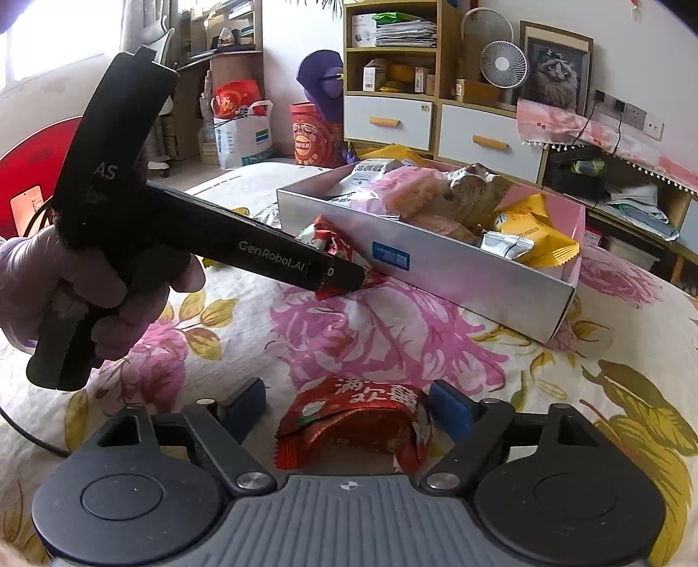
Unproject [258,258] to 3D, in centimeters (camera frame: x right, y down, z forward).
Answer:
(-4.0, -2.2, 13.8)

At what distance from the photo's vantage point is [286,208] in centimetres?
28.2

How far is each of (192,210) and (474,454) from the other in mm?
126

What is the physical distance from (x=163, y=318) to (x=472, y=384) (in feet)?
0.707

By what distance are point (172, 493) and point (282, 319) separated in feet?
0.555

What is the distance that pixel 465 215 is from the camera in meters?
0.267

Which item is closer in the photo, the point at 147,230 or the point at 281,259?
the point at 147,230

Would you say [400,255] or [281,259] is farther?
[400,255]

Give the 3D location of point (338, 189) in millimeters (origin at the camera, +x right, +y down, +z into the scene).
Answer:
(-12, -124, 321)

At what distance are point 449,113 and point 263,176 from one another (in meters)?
0.809

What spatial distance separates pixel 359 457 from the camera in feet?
0.443

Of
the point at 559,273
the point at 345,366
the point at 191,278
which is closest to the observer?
the point at 191,278

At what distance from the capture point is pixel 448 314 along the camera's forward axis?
0.689 ft

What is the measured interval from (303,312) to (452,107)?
3.408 feet

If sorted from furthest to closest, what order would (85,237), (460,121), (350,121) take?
1. (350,121)
2. (460,121)
3. (85,237)

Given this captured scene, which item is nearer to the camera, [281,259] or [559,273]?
[281,259]

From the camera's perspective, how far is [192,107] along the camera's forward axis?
172.1cm

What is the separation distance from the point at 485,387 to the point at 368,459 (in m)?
0.077

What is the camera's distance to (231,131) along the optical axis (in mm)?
1452

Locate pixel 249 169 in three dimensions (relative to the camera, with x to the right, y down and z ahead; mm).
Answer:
(-167, -232, 488)

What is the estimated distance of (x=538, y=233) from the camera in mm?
203

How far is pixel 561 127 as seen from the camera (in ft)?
2.414

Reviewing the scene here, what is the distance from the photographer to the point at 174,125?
180.2 cm
